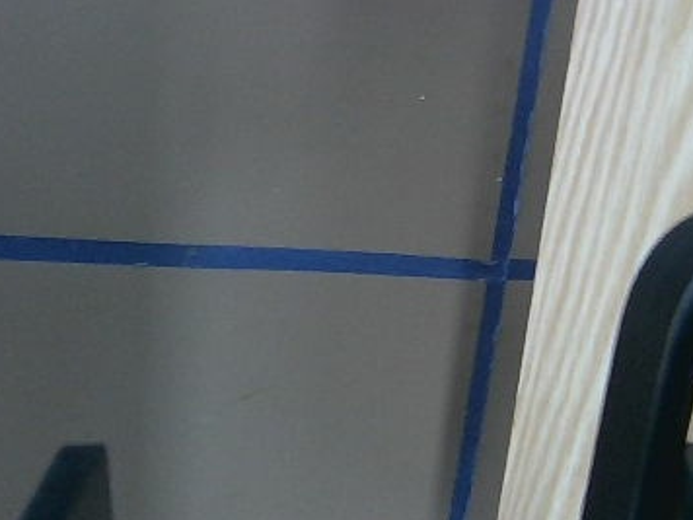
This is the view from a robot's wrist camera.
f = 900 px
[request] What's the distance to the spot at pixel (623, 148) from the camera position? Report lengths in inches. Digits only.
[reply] 8.1
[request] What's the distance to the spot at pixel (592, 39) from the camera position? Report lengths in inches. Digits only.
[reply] 8.6
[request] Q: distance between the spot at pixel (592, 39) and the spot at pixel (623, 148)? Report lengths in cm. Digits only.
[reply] 3.1
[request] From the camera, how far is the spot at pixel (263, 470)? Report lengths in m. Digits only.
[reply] 0.388
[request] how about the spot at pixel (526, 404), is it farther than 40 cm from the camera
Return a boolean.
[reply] false
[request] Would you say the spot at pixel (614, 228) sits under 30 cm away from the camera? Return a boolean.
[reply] true
